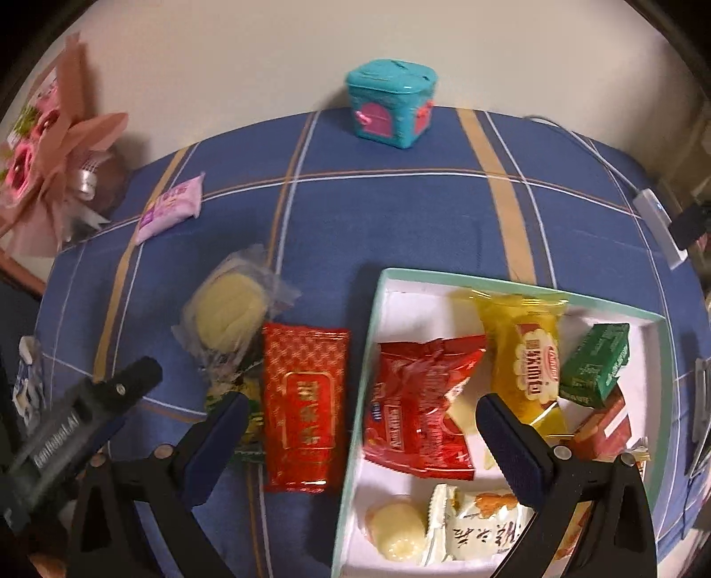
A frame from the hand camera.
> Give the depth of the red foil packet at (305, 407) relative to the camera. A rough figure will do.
17 cm
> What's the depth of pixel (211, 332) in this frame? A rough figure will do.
17 cm
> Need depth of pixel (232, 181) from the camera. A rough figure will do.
27 cm
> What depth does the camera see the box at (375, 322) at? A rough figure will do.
17 cm
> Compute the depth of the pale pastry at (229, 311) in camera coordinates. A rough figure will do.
17 cm
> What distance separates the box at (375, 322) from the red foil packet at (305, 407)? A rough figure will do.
7 cm
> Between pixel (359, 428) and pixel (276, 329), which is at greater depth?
Pixel (276, 329)
